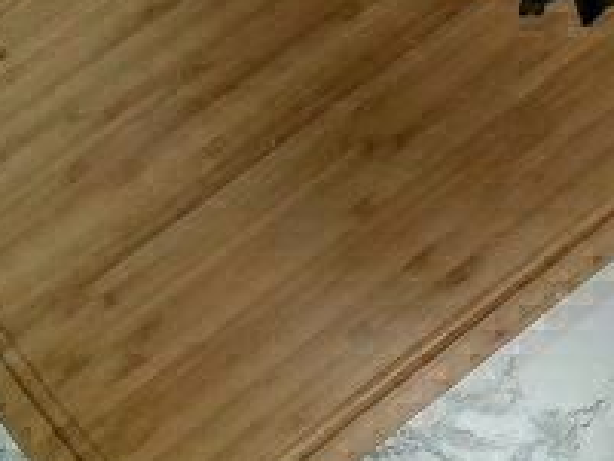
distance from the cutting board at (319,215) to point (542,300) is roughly 4.3 in
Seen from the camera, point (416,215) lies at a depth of 16.9 in.
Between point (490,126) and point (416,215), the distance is 2.1 in.
